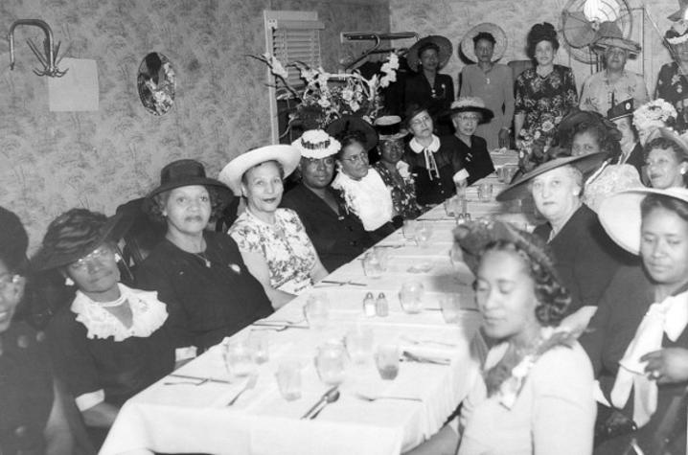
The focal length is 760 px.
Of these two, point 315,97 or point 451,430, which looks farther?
point 315,97

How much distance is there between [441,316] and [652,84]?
7.44 meters

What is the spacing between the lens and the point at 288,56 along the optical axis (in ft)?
23.4

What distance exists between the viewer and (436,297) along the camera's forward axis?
114 inches

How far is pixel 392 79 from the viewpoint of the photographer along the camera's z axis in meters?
7.34

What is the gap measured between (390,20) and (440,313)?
7.78 meters

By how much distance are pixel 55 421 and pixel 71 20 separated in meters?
2.85

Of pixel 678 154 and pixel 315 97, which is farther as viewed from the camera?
pixel 315 97

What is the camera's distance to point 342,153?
4.79 metres

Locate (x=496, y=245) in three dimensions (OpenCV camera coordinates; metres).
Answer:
(0.37, 0.04, 1.83)

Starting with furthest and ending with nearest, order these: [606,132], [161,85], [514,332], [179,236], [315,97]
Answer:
[315,97] > [161,85] > [606,132] > [179,236] > [514,332]

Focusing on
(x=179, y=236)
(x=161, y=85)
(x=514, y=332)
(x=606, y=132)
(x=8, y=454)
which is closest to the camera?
(x=514, y=332)

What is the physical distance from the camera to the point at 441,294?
2.80 m

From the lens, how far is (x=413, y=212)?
5.34 meters

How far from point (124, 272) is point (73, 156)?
1.49 m

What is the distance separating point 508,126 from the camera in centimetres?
853

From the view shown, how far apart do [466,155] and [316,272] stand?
95.5 inches

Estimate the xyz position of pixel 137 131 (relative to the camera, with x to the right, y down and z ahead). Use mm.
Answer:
(-1357, -629, 5012)

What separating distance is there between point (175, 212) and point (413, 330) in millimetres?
1201

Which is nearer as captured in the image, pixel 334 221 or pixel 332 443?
pixel 332 443

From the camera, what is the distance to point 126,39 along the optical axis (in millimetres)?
4891

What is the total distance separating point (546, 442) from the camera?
5.57ft

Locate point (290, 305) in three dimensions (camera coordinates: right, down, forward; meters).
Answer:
(-0.20, 0.30, 2.92)
